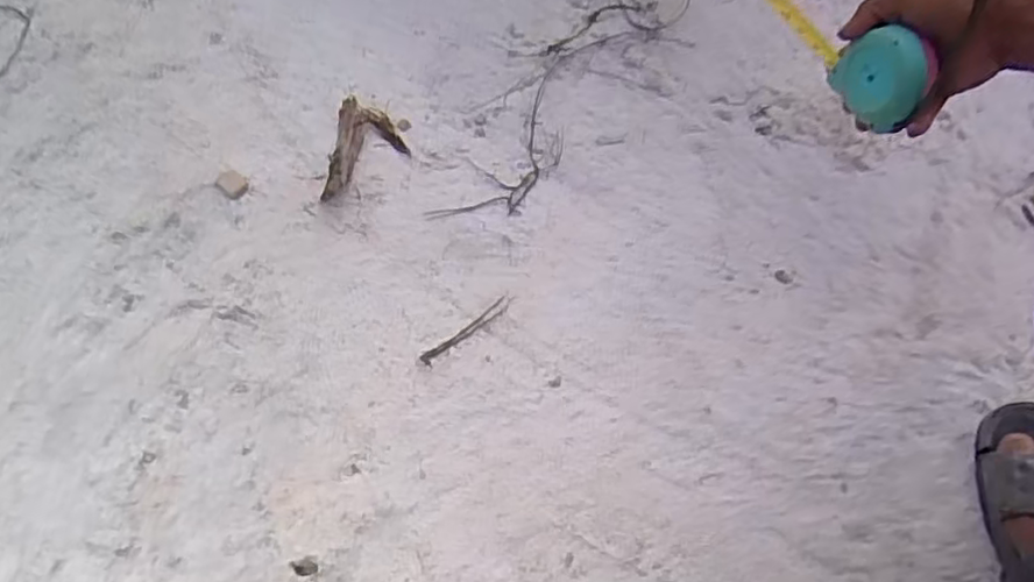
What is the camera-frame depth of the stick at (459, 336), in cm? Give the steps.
Opposite edges: (420, 363), (509, 299)
Physical size across the view ≈ 10.3 cm
Size in the image = √((509 - 420)² + (363 - 299)²) = 110 px
Focal length ≈ 760 px
Distance from the camera = focal length × physical size / size in the image = 760 × 10.3 / 110 = 71.2 cm
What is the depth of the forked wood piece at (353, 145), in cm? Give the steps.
Opposite edges: (320, 199), (410, 149)
Physical size across the view ≈ 11.0 cm
Size in the image = √((410 - 320)² + (199 - 149)²) = 103 px
Distance from the camera = focal length × physical size / size in the image = 760 × 11.0 / 103 = 81.2 cm
